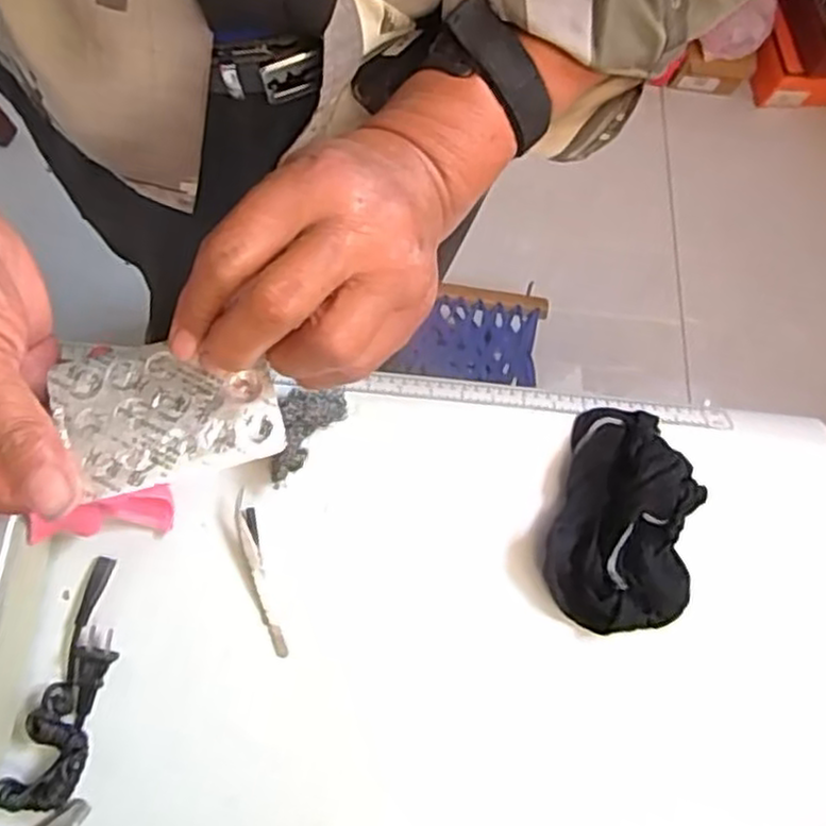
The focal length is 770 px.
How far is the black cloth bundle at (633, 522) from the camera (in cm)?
55.2
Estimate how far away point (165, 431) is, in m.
0.297
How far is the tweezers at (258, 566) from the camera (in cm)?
54.7
